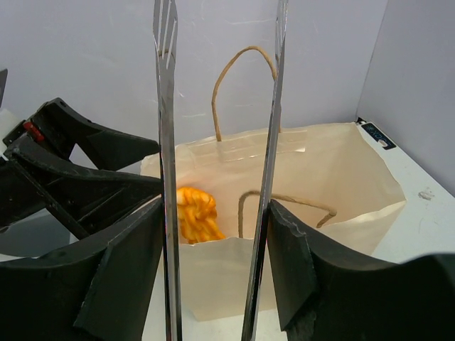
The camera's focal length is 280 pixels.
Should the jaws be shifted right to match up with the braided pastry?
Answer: nope
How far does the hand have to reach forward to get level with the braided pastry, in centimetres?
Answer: Along where the gripper points, the separation between its tips and the braided pastry is 11.3cm.
